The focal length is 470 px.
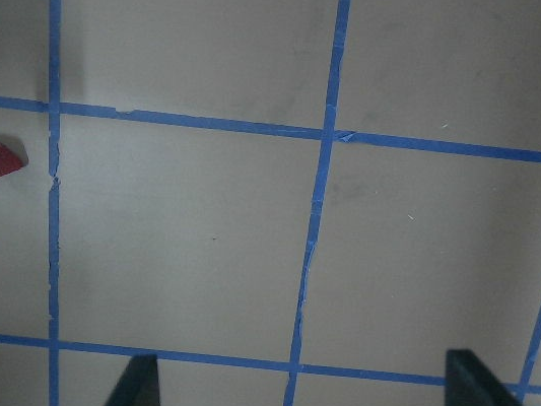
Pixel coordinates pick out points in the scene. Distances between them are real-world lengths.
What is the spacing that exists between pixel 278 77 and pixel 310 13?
0.190 ft

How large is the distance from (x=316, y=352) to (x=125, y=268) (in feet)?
0.676

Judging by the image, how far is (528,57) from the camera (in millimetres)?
402

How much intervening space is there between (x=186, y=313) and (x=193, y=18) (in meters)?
0.273

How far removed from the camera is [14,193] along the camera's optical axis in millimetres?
429

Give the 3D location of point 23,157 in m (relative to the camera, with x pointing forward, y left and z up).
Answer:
(0.421, 0.222, 0.041)

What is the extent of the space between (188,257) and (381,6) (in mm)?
280

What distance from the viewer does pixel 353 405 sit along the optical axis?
49.4cm

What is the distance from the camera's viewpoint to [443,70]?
0.404 m

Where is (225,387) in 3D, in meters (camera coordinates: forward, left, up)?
(0.486, 0.046, -0.189)

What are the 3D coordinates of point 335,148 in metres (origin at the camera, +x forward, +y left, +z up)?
(0.421, -0.058, 0.049)

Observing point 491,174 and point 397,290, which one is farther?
point 397,290

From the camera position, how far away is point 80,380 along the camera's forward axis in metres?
0.483

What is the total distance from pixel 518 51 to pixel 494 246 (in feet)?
0.578

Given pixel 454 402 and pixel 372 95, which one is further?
pixel 372 95

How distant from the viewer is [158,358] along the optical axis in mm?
477

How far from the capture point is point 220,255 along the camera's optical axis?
1.467 feet

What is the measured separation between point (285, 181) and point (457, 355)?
0.296 m

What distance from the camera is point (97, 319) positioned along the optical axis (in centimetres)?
46.4

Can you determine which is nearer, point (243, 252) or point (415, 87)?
point (415, 87)

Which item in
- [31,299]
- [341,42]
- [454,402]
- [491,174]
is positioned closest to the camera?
[454,402]

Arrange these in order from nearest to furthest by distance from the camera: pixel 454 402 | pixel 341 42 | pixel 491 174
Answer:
pixel 454 402 < pixel 341 42 < pixel 491 174

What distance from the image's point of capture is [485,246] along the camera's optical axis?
448mm
